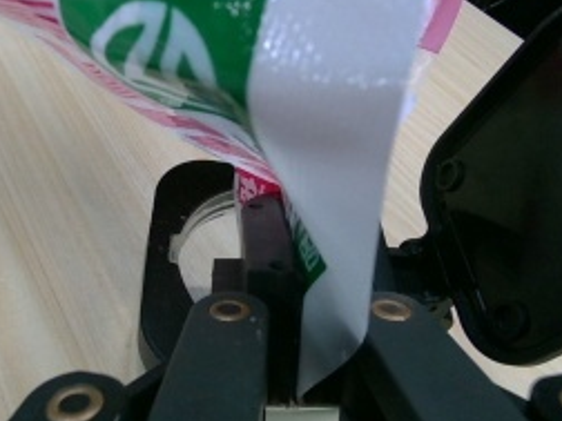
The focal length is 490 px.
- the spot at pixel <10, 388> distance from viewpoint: 17 centimeters
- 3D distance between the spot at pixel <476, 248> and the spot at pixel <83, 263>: 16 centimeters
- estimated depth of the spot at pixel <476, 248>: 14 centimeters
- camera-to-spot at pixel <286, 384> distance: 9 centimeters
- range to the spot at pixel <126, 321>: 20 centimeters
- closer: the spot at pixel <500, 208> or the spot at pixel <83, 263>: the spot at pixel <500, 208>
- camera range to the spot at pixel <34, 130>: 25 centimeters
